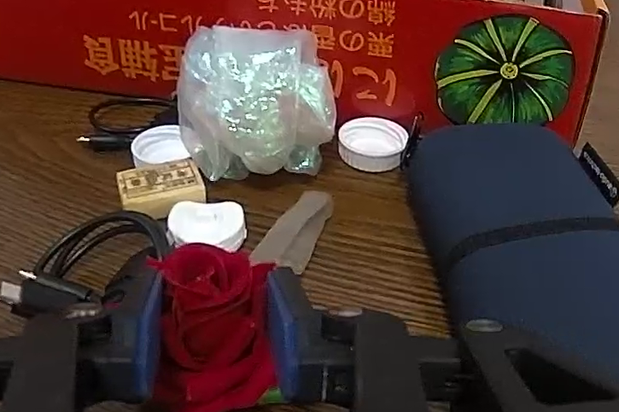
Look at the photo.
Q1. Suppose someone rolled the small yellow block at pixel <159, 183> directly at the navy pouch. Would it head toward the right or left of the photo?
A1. right

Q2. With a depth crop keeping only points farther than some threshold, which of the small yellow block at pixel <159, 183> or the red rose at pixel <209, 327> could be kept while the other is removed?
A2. the small yellow block

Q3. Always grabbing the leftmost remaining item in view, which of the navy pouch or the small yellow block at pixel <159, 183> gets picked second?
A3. the navy pouch

